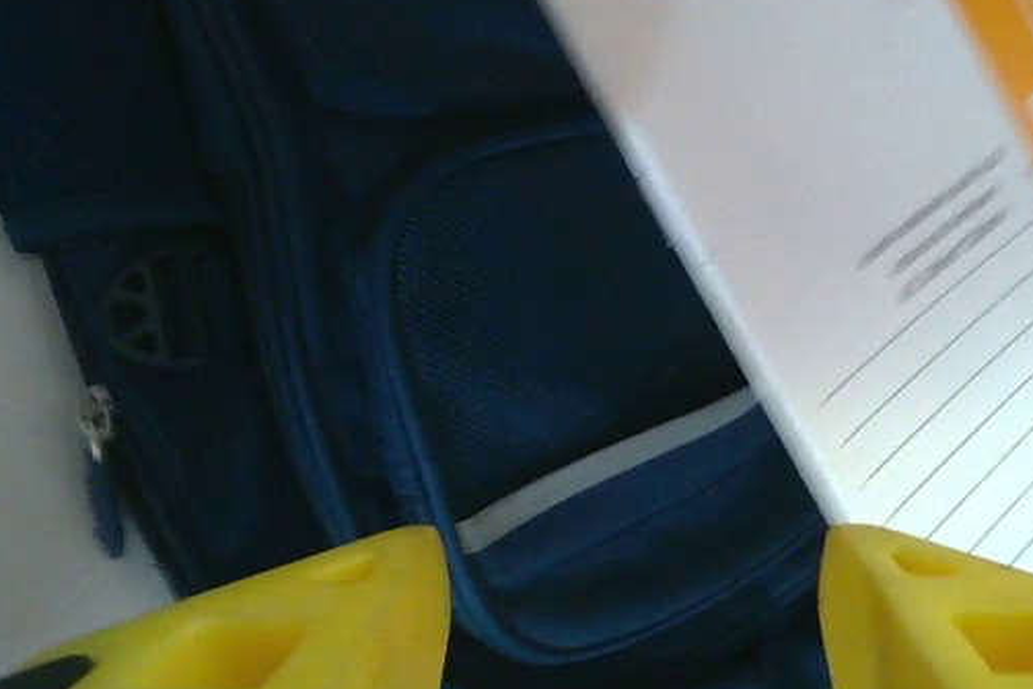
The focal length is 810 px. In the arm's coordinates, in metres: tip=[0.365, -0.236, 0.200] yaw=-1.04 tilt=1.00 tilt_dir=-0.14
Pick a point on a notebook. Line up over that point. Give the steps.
Notebook: at (918, 101)
Going straight down, the gripper lands at: (211, 532)
Error right in the image ≈ 0.067 m
Error up in the image ≈ 0.078 m
Image right, in the arm's axes = (cos(yaw), sin(yaw)) = (cos(-1.04), sin(-1.04)) = (0.506, -0.862)
Image up, in the arm's axes = (-sin(yaw), cos(yaw)) = (0.862, 0.506)
Move = error right × image right + error up × image up = 0.067 × (0.506, -0.862) + 0.078 × (0.862, 0.506) = (0.101, -0.018) m
Target = tip + move = (0.365, -0.236) + (0.101, -0.018) = (0.466, -0.254) m
Length of the move = √(0.101² + (-0.018)²) = 0.103 m
Lined up before the move (within 0.02 m)? 0.103 ≥ 0.02, so no
